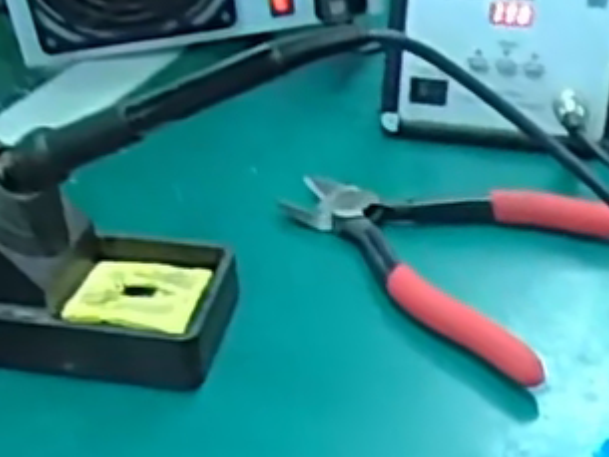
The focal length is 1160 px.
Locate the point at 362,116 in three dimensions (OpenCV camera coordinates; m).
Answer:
(0.034, -0.065, 0.678)

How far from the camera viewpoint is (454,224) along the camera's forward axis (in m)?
0.568

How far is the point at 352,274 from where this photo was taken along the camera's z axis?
0.535 metres

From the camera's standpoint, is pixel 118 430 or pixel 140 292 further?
pixel 140 292

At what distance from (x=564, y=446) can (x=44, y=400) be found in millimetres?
200

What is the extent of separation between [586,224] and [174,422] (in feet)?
0.749

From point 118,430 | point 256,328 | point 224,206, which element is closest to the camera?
point 118,430

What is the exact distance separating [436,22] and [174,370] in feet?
0.864

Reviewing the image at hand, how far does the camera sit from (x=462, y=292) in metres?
0.528

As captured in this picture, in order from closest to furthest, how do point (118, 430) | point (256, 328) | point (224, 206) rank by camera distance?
point (118, 430) → point (256, 328) → point (224, 206)

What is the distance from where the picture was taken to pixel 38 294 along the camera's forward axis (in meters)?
0.457

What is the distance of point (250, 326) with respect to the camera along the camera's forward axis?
0.487 metres

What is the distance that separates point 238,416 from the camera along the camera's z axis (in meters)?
0.441

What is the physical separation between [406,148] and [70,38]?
0.727 ft

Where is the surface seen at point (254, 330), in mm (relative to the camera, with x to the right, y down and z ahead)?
(-21, 42, 485)

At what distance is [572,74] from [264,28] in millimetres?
213

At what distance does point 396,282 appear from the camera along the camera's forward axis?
1.663ft

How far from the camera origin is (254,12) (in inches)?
28.83

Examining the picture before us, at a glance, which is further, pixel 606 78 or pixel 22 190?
pixel 606 78

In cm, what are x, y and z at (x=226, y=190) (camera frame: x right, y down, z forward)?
(-3.9, -1.9, 59.3)

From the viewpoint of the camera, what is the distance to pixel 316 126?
0.670 meters

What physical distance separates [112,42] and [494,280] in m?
0.311

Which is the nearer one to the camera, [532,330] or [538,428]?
[538,428]
